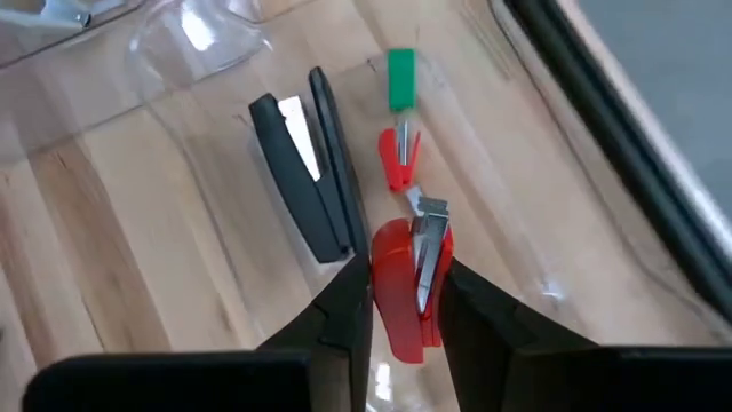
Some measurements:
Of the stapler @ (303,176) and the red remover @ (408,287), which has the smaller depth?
red remover
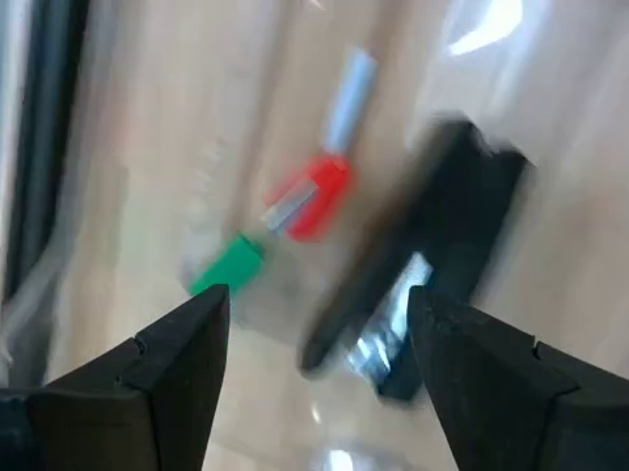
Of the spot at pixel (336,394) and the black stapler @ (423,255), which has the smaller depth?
black stapler @ (423,255)
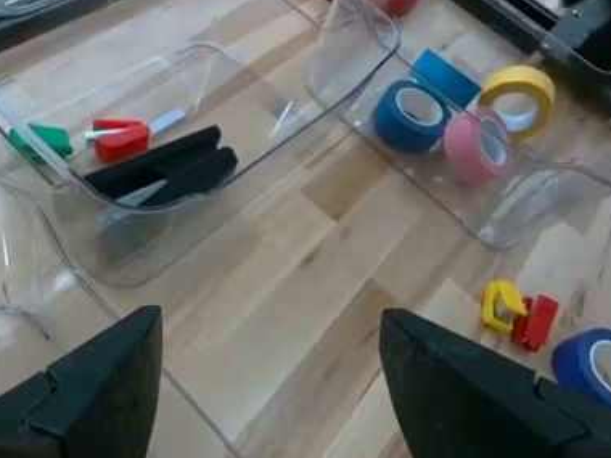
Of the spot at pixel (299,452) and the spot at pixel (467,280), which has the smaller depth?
spot at pixel (299,452)
